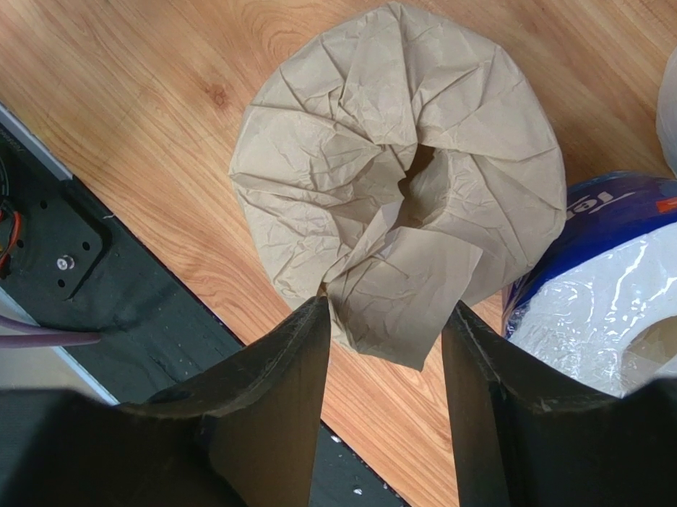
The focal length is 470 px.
### Reading the scene right to left like a line of text, which comes first, the brown cylindrical roll at (396, 178) or the blue-wrapped roll at (634, 205)?
the blue-wrapped roll

### To guide a person at the camera from the blue-wrapped roll at (634, 205) to the brown cylindrical roll at (396, 178), do I say go left or right?
left

